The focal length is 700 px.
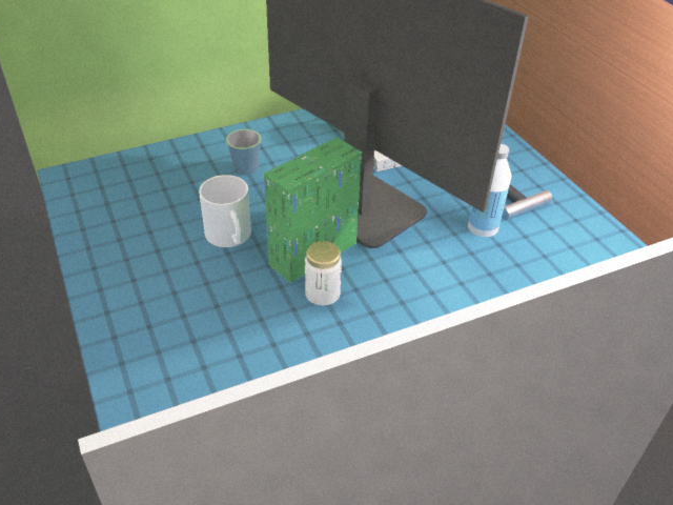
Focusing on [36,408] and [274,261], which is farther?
[36,408]

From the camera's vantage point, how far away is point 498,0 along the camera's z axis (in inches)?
67.65

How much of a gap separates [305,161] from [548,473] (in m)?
0.77

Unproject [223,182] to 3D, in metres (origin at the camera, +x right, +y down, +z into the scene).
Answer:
(-0.214, -0.133, 1.326)

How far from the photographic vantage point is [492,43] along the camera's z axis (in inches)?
39.65

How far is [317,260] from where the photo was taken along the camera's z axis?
3.782 feet

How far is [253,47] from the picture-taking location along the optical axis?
1.70 meters

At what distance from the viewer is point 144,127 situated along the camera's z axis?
171.0 cm

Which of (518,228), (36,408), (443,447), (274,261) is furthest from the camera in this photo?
(36,408)

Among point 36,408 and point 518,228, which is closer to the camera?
point 518,228

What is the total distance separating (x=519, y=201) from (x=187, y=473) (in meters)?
0.85

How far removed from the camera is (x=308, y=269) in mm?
1171

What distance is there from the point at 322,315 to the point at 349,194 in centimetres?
21.7

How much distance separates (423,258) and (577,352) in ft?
1.08

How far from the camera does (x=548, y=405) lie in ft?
3.89

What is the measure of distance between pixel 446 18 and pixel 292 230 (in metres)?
0.41

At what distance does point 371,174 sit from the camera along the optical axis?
4.384ft

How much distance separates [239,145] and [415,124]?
457 mm

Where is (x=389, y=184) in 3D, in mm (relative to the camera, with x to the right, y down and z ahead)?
(110, -141, 1477)

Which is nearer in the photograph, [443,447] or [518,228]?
[443,447]

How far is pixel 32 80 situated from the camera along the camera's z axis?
1.52m

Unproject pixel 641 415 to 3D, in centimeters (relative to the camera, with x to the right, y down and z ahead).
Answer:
(58.9, 31.4, 139.6)

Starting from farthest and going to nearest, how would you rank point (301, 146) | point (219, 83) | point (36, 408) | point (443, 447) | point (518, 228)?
point (36, 408) > point (219, 83) > point (301, 146) > point (518, 228) > point (443, 447)
